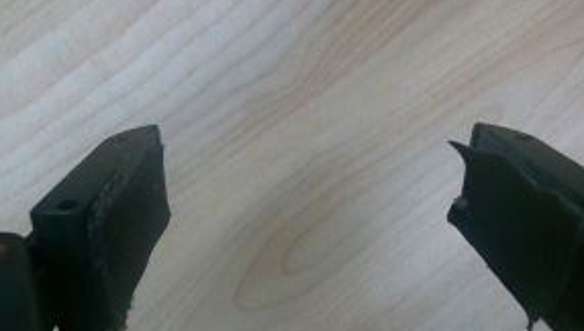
- How far are pixel (438,221) and pixel (99,195) from each other? (Unit: inches) Format: JSON
- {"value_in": 5}
- I need to know which is nearer the camera, pixel (260,17) or pixel (129,264). Format: JSON
- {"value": "pixel (129,264)"}
- Where along the depth axis is pixel (438,221), counting from the camera? (Unit: inches) Format: JSON
- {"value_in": 7}
- Is pixel (99,195) or is pixel (90,15) the farther one from the camera? Format: JSON
- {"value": "pixel (90,15)"}
- What's the camera's distance to pixel (274,39)? (Unit: inches) Format: JSON
- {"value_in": 7}
